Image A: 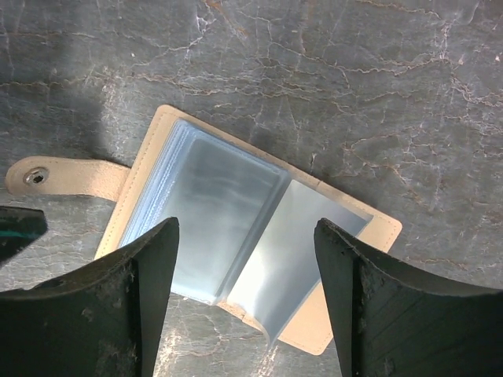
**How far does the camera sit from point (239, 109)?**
17 cm

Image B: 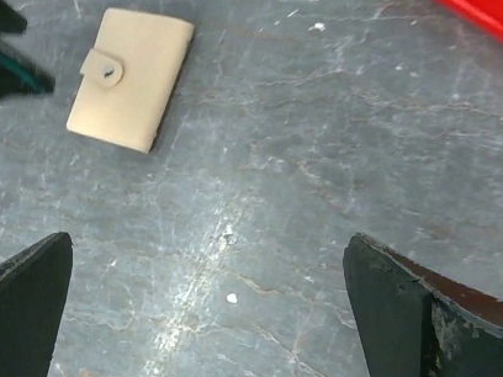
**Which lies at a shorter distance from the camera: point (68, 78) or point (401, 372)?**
point (401, 372)

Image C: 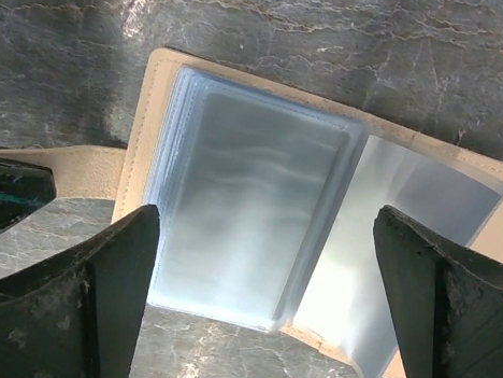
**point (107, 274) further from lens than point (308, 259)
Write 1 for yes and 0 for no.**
0

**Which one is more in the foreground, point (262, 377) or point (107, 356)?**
point (107, 356)

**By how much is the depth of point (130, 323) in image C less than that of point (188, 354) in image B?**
22 cm

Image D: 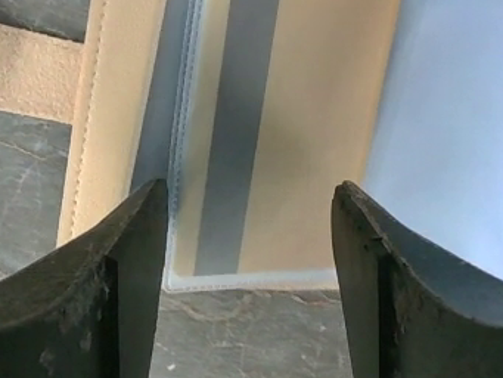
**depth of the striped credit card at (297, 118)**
16 cm

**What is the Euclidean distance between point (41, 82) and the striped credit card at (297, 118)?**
7 cm

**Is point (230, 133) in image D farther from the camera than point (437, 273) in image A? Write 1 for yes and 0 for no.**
0

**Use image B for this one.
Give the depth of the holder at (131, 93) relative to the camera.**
36 cm

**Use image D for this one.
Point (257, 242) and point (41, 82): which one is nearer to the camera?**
point (41, 82)

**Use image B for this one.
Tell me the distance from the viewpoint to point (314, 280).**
33 cm

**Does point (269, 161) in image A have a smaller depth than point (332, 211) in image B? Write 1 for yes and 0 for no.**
1

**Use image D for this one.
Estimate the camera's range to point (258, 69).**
15 cm

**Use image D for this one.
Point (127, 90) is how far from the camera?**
15 cm

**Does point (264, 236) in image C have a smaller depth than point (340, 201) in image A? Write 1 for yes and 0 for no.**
1

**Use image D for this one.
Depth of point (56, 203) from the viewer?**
17 cm

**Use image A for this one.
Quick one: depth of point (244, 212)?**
19 cm

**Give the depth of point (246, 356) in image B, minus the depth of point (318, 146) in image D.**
16 cm

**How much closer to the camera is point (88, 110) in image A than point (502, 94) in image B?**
15 cm

